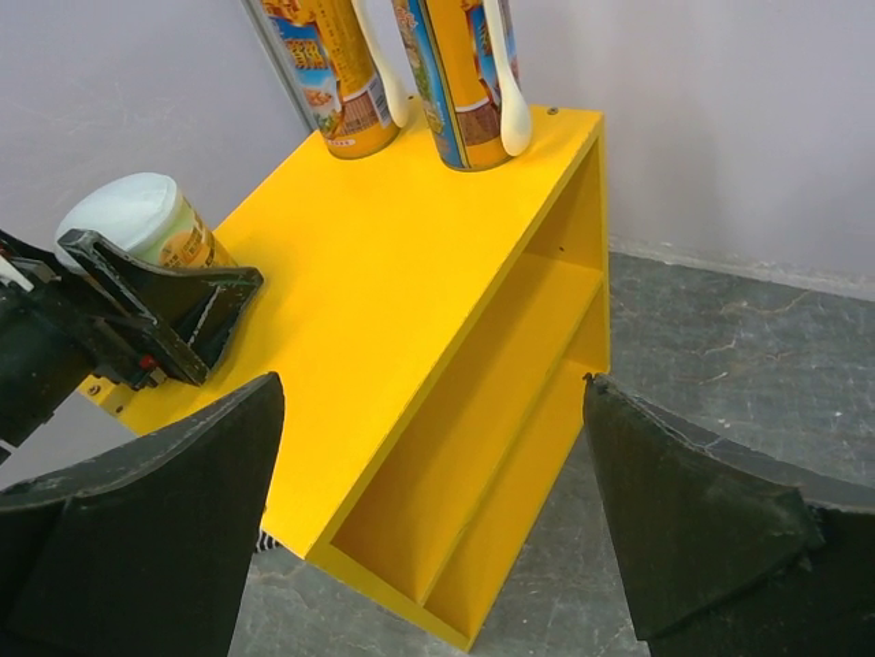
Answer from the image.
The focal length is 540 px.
**Question:** Hit the white-lidded can near x=141, y=211 sideways toward the nearest side edge of the frame. Which way is that, right or left?
**Answer:** left

**Question:** To put a marker next to the white-lidded can near x=141, y=211 on the side nearest the white spoon near x=514, y=110, should it go on the right or left of the white-lidded can near x=141, y=211 in the photo?
**Answer:** right

**Question:** From the wrist camera's view, which side of the white spoon near x=514, y=110 faces toward the gripper: right or left?
**Answer:** left

**Question:** When a scanner sweeps this picture from top to bottom, does it reach the white-lidded can near x=141, y=211 later than the white spoon near x=514, y=110?
**Answer:** yes

